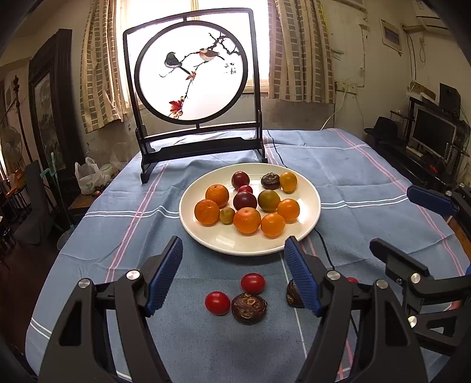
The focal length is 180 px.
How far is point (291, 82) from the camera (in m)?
0.82
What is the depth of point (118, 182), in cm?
45.6
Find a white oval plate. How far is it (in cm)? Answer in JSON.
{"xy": [220, 237], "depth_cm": 28.3}
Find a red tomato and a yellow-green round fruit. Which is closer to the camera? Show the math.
Red tomato: at (216, 301), depth ≈ 17.9 cm
Yellow-green round fruit: at (268, 200), depth ≈ 30.7 cm
Compare the depths: 17.9 < 30.7
Closer: red tomato
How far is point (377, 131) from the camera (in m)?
0.93
